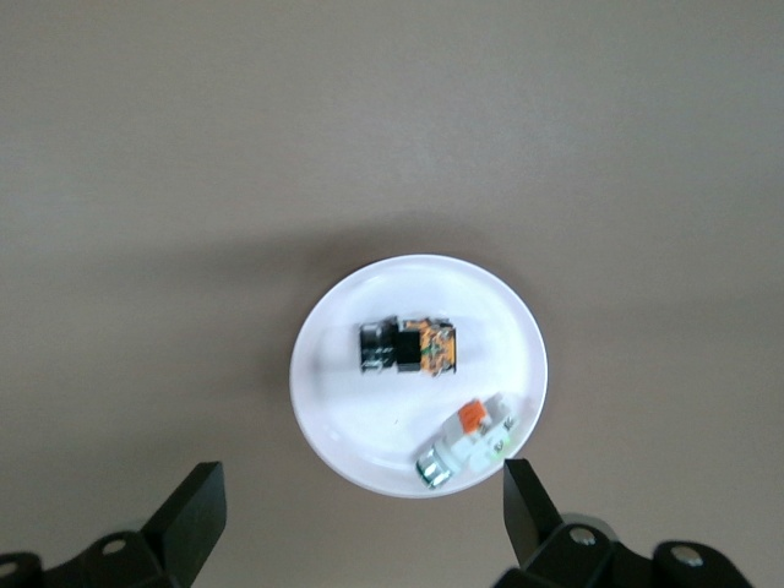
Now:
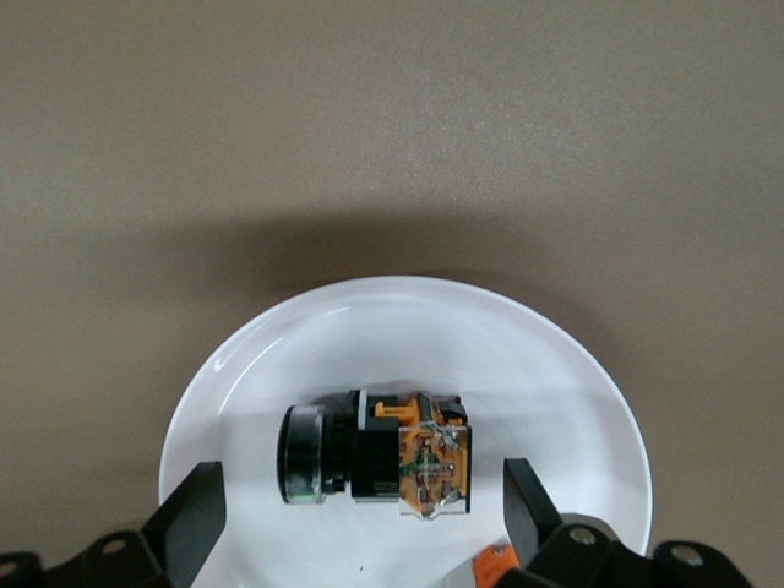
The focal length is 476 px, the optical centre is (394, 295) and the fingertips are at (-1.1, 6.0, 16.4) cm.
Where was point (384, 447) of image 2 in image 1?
[412, 340]
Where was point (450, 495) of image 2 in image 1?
[446, 364]
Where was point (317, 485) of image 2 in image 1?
[379, 363]
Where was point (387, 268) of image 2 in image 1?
[407, 252]
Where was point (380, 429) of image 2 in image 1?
[410, 331]
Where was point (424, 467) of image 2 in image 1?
[433, 350]
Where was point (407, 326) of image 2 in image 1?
[419, 282]
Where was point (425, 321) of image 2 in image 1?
[429, 279]
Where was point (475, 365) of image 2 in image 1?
[456, 302]
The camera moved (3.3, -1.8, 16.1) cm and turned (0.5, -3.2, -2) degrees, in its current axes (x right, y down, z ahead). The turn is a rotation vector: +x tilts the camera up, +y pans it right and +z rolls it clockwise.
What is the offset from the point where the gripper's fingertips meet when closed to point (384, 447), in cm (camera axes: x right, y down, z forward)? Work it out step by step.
Match in image 1: (412, 340)
Lens distortion: small
Corrected for the turn = (412, 340) rotated by (-0.5, 3.2, 2) degrees = (437, 345)
Shift in y = 345 − 447 = -102 px
Pixels from centre = 345 − 295 = 50 px
Depth = (focal length × move down − pixels from centre × move ahead) ÷ shift = (476 × (-1.8) − 50 × 16.1) ÷ (-102) = (-856.8 − 805) ÷ (-102) = -1661.8 ÷ (-102) = 16.3 cm
Right of the camera = (x − centre x) × depth ÷ focal length = (384 − 394) × 16.3 ÷ 476 = -0.3 cm
Down from the camera = (y − centre y) × depth ÷ focal length = (447 − 295) × 16.3 ÷ 476 = 5.2 cm
From the fingertips = (right, down, depth) − fingertips = (-0.3, 5.2, 16.3) − (-1.1, 6.0, 16.4) = (0.8, -0.8, -0.1) cm
Is that point where the fingertips would close? yes
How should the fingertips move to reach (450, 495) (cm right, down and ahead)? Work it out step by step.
Match in image 1: (446, 364)
Lens distortion: small
Corrected for the turn = (446, 364) rotated by (-0.5, 3.2, 2) degrees = (471, 371)
Shift in y = 371 − 495 = -124 px
Pixels from centre = 371 − 295 = 76 px
Depth = (focal length × move down − pixels from centre × move ahead) ÷ shift = (476 × (-1.8) − 76 × 16.1) ÷ (-124) = (-856.8 − 1223.6) ÷ (-124) = -2080.4 ÷ (-124) = 16.8 cm
Right of the camera = (x − centre x) × depth ÷ focal length = (450 − 394) × 16.8 ÷ 476 = 2.0 cm
Down from the camera = (y − centre y) × depth ÷ focal length = (495 − 295) × 16.8 ÷ 476 = 7.1 cm
From the fingertips = (right, down, depth) − fingertips = (2.0, 7.1, 16.8) − (-1.1, 6.0, 16.4) = (3.1, 1.1, 0.4) cm
Is that point where the fingertips would close? maybe
